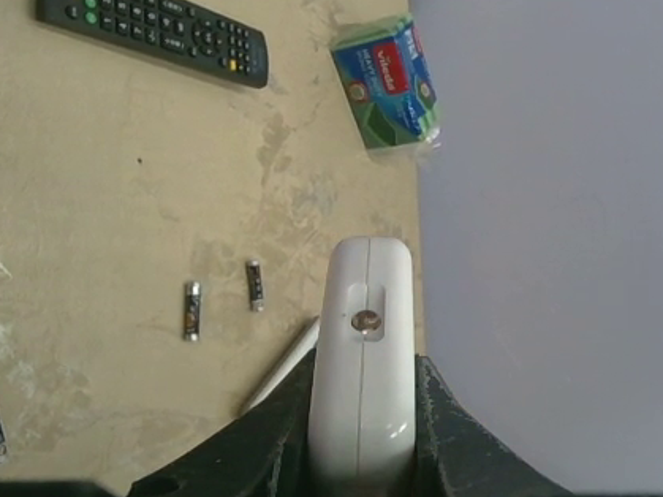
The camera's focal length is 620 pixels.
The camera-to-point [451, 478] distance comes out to 7.3 centimetres.
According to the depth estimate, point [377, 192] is 71.0 centimetres from the camera.
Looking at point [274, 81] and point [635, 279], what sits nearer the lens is point [274, 81].
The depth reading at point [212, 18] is 47.6 centimetres.
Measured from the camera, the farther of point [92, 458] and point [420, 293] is point [420, 293].
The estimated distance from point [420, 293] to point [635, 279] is 27.1 centimetres.
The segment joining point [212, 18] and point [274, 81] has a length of 10.2 centimetres.
